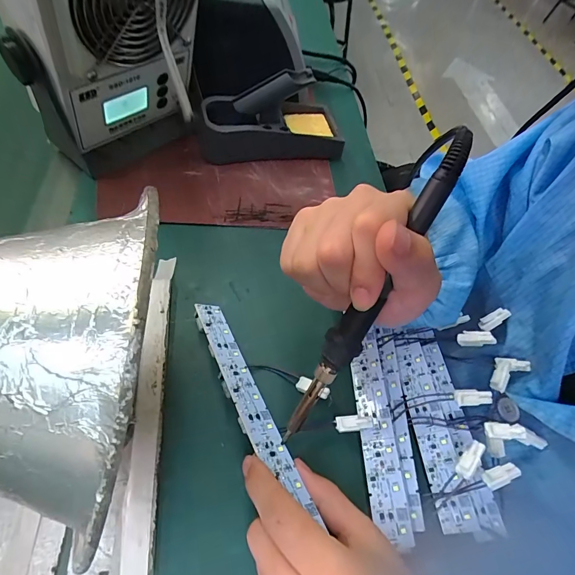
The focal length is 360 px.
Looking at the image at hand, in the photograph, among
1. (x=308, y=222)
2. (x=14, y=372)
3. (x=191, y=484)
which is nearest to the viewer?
(x=14, y=372)

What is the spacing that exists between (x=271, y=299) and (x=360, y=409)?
12.4 cm

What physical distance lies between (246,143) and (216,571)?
390mm

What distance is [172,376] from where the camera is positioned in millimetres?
285

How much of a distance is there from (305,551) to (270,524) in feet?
0.07

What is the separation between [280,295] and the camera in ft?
1.12

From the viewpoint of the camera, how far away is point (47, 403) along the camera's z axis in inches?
4.74

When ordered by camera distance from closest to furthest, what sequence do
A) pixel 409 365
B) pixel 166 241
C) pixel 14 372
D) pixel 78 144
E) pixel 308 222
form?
pixel 14 372, pixel 308 222, pixel 409 365, pixel 166 241, pixel 78 144

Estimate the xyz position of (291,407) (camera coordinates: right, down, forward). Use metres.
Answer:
(0.003, 0.093, 0.283)

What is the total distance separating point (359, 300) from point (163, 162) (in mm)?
328

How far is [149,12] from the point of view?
302 millimetres

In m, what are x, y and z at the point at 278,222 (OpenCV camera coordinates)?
(-0.009, -0.070, 0.392)

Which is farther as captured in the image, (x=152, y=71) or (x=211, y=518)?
(x=152, y=71)

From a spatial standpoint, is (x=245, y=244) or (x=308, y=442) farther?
(x=245, y=244)

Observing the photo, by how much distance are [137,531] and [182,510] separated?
27 millimetres

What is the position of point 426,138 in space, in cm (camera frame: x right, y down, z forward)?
(69.2, -74.1, 181.4)

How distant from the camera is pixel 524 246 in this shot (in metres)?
0.32

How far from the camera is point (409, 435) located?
10.61 inches

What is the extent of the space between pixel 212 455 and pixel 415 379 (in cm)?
17.0

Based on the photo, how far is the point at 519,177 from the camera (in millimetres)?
324

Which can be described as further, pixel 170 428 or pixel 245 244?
pixel 245 244

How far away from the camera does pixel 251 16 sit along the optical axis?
39.8 centimetres

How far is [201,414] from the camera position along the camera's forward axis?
0.27 m
